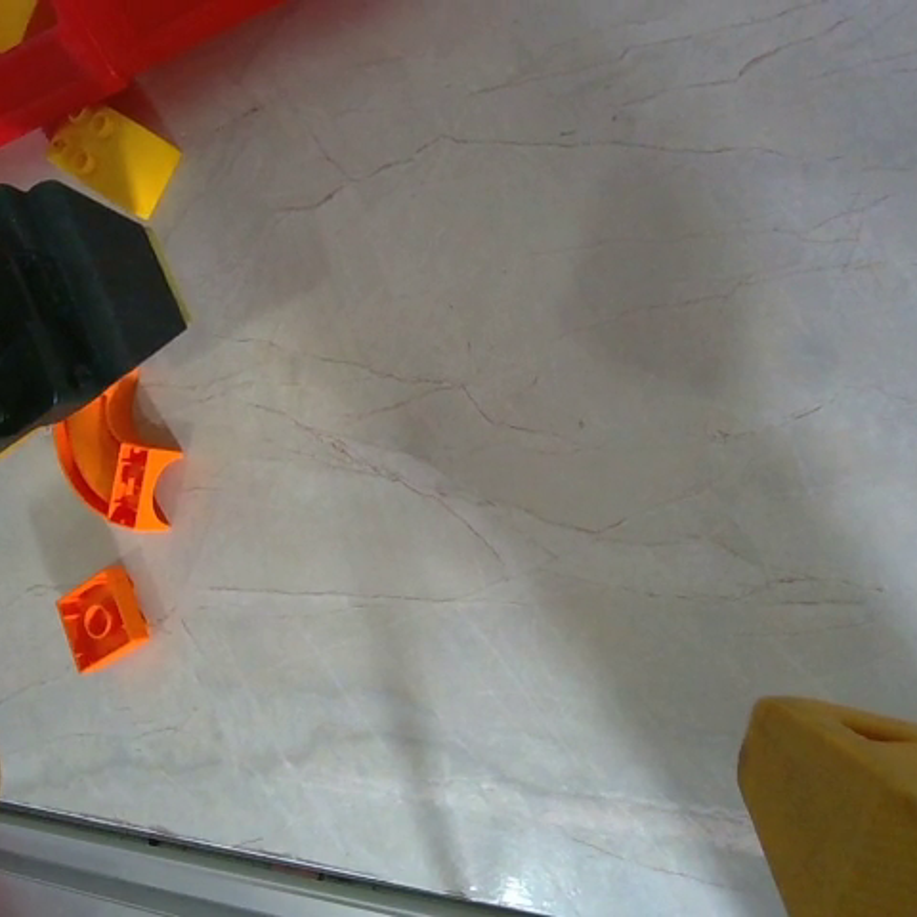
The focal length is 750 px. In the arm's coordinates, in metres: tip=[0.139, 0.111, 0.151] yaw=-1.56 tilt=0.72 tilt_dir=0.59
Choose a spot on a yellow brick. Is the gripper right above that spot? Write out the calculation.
Yellow brick: pixel (127, 163)
Spot straight below the gripper: (577, 632)
Offset right in the picture ~ -0.165 m
Offset up in the picture ~ 0.181 m
Picture right, in the arm's axes = (cos(yaw), sin(yaw)) = (cos(-1.56), sin(-1.56)) = (0.011, -1.000)
Picture up, in the arm's axes = (-sin(yaw), cos(yaw)) = (1.000, 0.011)
Move = offset right * picture right + offset up * picture up = -0.165 * (0.011, -1.000) + 0.181 * (1.000, 0.011) = (0.179, 0.167) m
New position = tip + move = (0.139, 0.111) + (0.179, 0.167) = (0.318, 0.278) m
Length of the move = sqrt(0.179**2 + 0.167**2) = 0.245 m
Lined up (within 0.02 m)? 0.245 >= 0.02, so no
